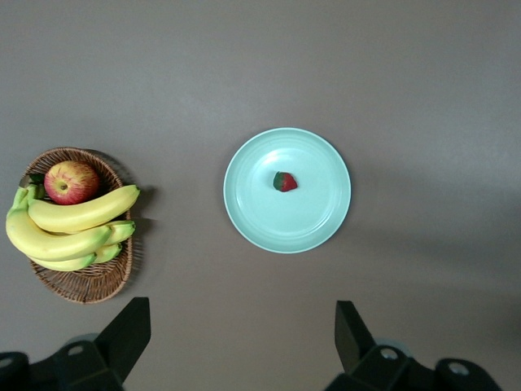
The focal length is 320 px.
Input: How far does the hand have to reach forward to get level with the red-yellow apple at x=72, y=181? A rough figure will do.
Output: 13 inches in the pointing direction.
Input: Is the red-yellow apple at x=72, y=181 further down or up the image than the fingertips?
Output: The red-yellow apple at x=72, y=181 is further up in the image.
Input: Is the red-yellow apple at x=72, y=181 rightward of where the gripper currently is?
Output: no
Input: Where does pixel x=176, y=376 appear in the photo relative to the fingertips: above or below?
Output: In the photo, pixel x=176, y=376 is below the fingertips.
